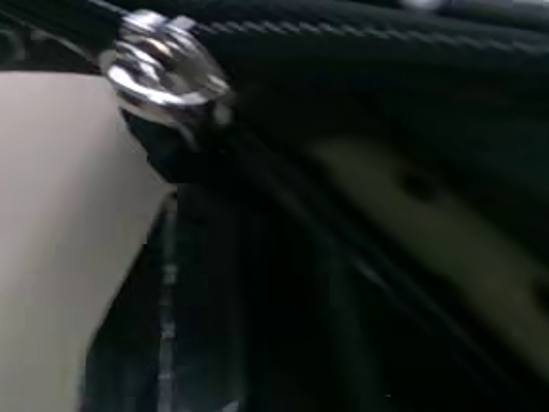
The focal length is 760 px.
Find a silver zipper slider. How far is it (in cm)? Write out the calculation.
Position in the image: (166, 82)
Opposite edges: (130, 16), (197, 133)
Apparent size = √((197 - 130)² + (133 - 16)²) = 135 px
True size ≈ 1.4 cm
Depth = focal length × true size / apparent size = 760 × 1.4 / 135 = 7.9 cm
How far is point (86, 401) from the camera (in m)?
0.06
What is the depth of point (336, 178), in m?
0.07
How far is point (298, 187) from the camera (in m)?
0.07
